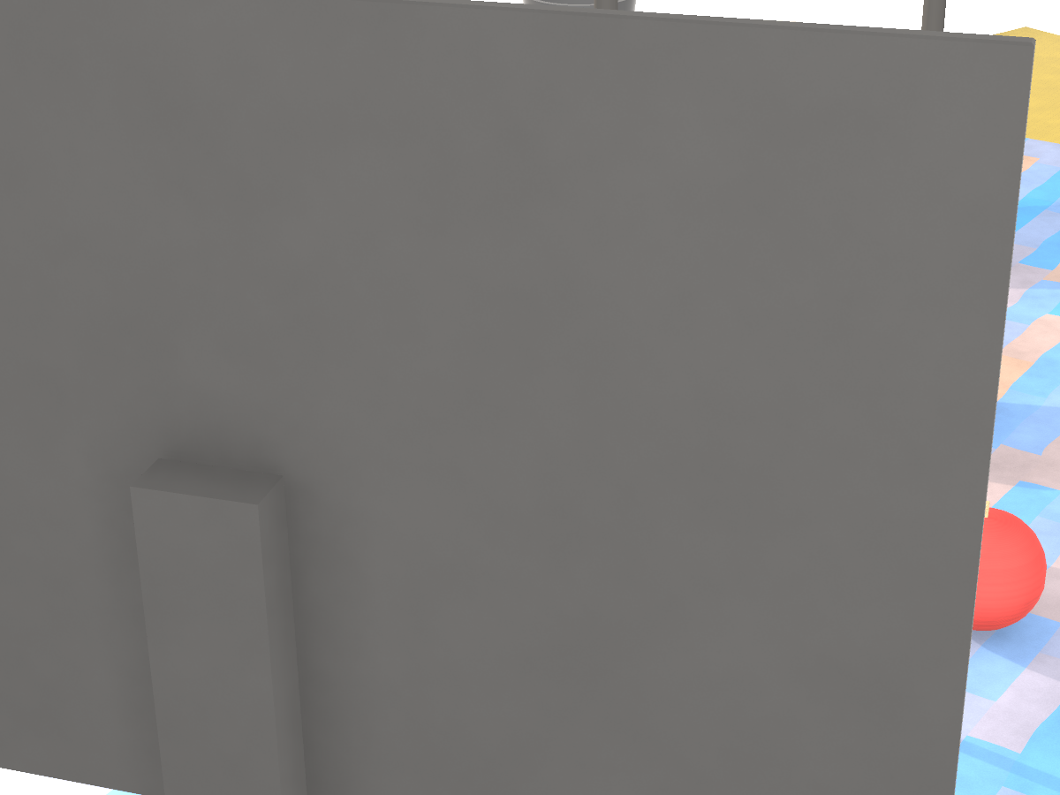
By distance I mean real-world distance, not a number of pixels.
1. Please estimate how far point (373, 548) lies from point (425, 320).
Best guess: 106 millimetres.
2. Compute the depth of point (390, 368) in camera coordinates.
Estimated at 731 millimetres.
3. Tell me the depth offset from point (373, 548) to point (1014, 574).
Close to 362 millimetres.
4. Estimate depth: point (865, 25).
Roughly 5076 millimetres.
5. Please give distance of point (390, 368) from point (56, 639).
Roughly 222 millimetres.
6. How long would a straight line from point (865, 25) to point (1014, 574) be?
Somewhere around 4137 millimetres.
7. Which lies at the greater depth: point (640, 199) or point (56, 639)?
That would be point (56, 639).
8. How much distance separates the camera from point (425, 320)?
It's 718 millimetres away.
